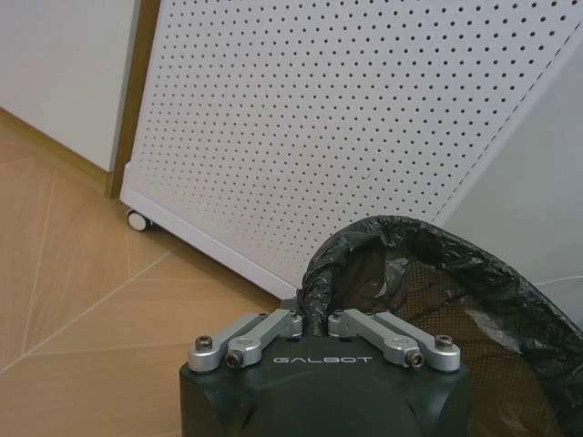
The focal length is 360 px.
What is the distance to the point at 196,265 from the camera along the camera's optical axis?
0.75 m

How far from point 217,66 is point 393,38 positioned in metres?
0.26

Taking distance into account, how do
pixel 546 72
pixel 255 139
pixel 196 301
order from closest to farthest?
pixel 546 72 → pixel 255 139 → pixel 196 301

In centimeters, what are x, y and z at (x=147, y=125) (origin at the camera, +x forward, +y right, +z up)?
(62.9, -25.9, 17.5)

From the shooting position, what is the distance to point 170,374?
1.775ft

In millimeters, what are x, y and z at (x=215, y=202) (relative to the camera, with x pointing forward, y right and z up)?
(649, -142, 40)

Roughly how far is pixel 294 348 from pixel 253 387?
0.107ft

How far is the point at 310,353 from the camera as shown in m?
0.16

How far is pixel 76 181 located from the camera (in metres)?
0.81

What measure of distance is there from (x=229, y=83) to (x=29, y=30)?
449mm

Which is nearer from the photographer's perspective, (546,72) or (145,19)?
(546,72)

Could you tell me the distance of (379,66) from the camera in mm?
469

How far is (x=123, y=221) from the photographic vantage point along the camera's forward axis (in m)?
0.76

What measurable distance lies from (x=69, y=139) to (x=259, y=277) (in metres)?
0.51

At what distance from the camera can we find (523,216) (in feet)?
2.42

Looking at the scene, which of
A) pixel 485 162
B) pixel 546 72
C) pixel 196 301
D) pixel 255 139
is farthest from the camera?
pixel 196 301

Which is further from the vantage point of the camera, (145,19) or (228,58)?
(145,19)

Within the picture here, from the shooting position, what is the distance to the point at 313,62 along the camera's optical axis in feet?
1.62

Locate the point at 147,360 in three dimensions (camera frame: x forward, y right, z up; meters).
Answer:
(0.545, -0.225, -0.207)

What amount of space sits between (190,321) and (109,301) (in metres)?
0.14

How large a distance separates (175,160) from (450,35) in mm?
467

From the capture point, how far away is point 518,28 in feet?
1.33

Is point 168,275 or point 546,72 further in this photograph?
point 168,275
